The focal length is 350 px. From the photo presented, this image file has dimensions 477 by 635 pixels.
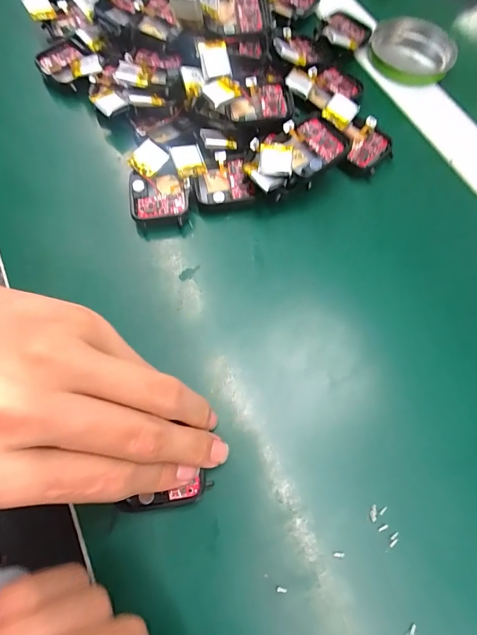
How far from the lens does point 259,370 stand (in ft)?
2.112

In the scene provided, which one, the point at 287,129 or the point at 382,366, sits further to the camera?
the point at 382,366

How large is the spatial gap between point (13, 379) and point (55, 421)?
1.8cm

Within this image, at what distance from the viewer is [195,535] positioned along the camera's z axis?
17.2cm

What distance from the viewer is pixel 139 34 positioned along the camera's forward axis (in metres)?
0.243

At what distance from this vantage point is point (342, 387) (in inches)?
24.52

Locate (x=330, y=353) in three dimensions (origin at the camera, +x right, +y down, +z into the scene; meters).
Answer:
(0.160, 0.063, 0.618)

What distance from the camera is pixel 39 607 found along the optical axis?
117mm

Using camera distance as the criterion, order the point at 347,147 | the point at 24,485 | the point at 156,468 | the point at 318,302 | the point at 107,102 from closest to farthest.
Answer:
the point at 24,485, the point at 156,468, the point at 347,147, the point at 107,102, the point at 318,302

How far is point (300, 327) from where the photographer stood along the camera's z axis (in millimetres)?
612

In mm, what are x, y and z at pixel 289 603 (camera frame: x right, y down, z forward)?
(23, 127, 158)

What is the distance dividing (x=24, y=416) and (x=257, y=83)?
237mm

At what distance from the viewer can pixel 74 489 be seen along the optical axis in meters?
0.118

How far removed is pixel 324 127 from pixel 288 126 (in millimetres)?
23

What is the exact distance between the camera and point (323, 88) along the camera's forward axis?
10.37 inches

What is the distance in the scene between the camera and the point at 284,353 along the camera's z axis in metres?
0.632

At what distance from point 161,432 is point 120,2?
0.303 m

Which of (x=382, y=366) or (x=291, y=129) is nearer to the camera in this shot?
(x=291, y=129)

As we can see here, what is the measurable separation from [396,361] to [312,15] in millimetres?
488

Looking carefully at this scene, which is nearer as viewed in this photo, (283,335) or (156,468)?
(156,468)

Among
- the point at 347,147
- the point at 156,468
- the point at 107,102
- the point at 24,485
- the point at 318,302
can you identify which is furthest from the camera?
the point at 318,302

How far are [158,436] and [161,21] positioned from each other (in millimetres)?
282

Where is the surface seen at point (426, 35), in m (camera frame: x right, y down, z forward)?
(0.152, -0.228, 0.287)
